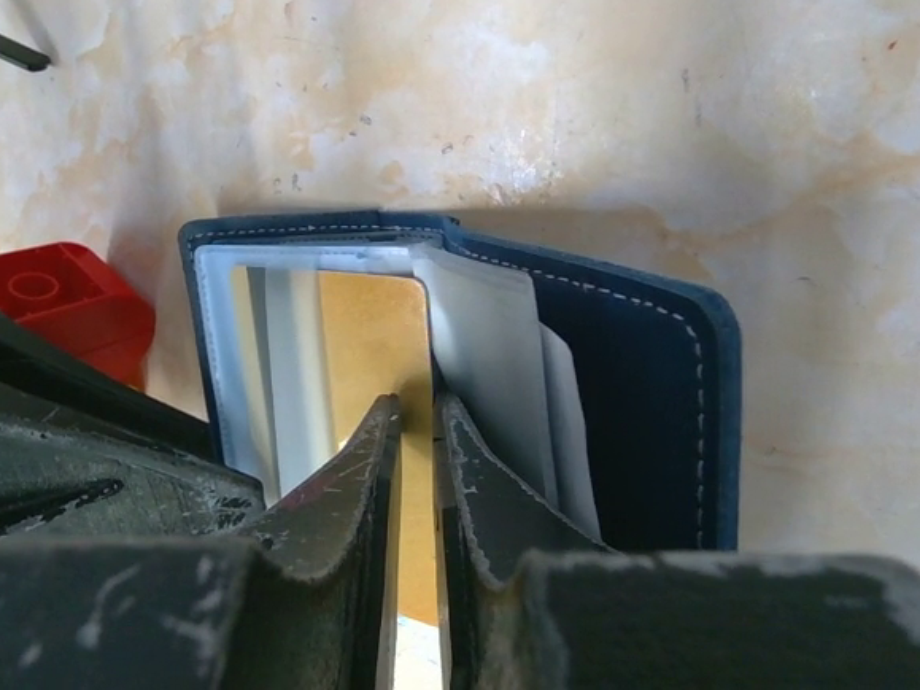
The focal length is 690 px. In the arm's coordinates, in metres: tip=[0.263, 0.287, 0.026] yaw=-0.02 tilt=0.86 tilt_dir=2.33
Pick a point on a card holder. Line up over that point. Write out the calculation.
Card holder: pixel (645, 325)
Spot straight below the gripper: (450, 391)
Gap right in the image ~ 0.048 m
Gap up in the image ~ 0.029 m
Image right, in the arm's axes = (cos(yaw), sin(yaw)) = (cos(-0.02), sin(-0.02)) = (1.000, -0.020)
Image up, in the arm's axes = (-sin(yaw), cos(yaw)) = (0.020, 1.000)
Move = gap right * image right + gap up * image up = 0.048 * (1.000, -0.020) + 0.029 * (0.020, 1.000) = (0.049, 0.028) m
New position = tip + move = (0.263, 0.287) + (0.049, 0.028) = (0.312, 0.315) m
Length of the move = sqrt(0.049**2 + 0.028**2) = 0.056 m
Lined up already (within 0.02 m)? 0.056 >= 0.02, so no
